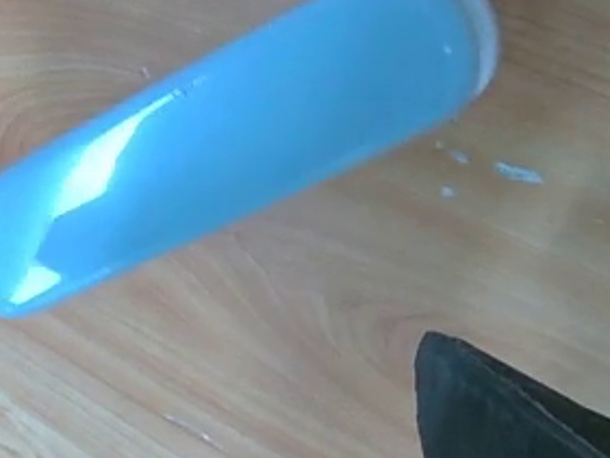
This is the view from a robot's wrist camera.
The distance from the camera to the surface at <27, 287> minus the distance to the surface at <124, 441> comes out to -7.3 cm.
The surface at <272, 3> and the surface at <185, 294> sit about 7.1 cm from each other.
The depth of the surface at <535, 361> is 19.7 cm.
